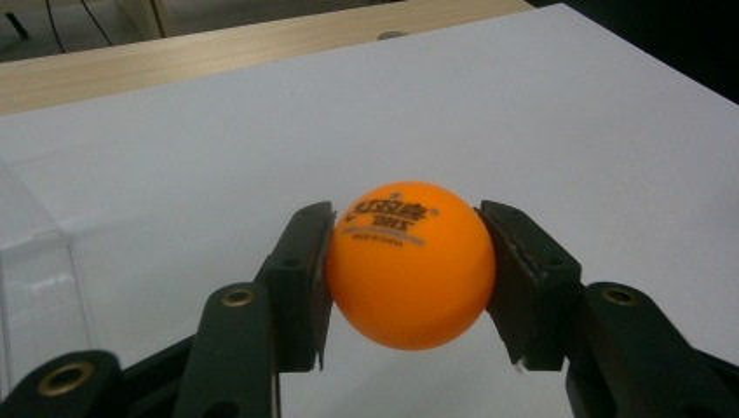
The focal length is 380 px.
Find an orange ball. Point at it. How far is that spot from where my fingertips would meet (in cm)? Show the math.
Where the fingertips would meet: at (402, 234), depth: about 11.4 cm
Orange ball: at (412, 256), depth: about 6.8 cm
Forward = object depth - fingertip depth = 6.8 - 11.4 = -4.6 cm
Right of the fingertips: about -0.2 cm
Down from the fingertips: about 0.1 cm
Straight-line distance = sqrt(forward^2 + right^2 + down^2) = sqrt((-4.6)^2 + (-0.2)^2 + 0.1^2) = 4.6 cm
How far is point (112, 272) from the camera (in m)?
0.190
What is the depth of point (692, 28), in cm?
63.7
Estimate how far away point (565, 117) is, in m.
0.332
